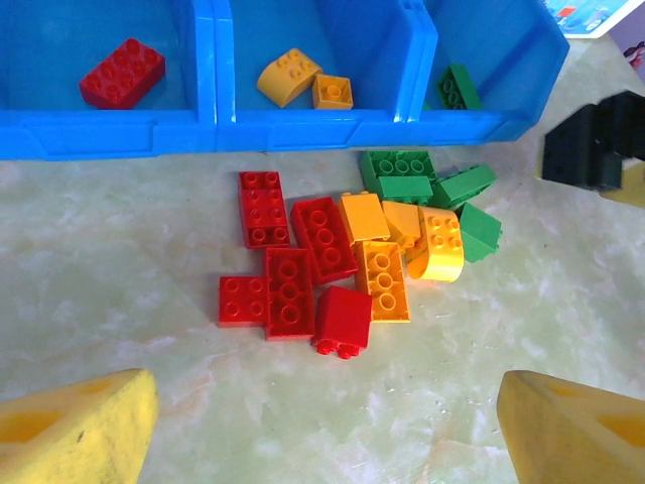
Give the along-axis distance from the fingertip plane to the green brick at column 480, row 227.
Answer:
Roughly 0.235m ahead of the tips.
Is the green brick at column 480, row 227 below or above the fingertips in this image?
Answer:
The green brick at column 480, row 227 appears above the fingertips in the image.
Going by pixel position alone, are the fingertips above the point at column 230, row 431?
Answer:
Yes.
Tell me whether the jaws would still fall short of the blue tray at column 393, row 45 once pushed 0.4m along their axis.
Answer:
No
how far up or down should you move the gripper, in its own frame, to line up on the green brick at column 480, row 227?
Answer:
Go 0.082m down.
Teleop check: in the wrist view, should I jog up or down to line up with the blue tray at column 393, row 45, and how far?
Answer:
0.056m up in the tool frame.
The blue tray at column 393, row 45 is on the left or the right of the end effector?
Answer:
The blue tray at column 393, row 45? right.
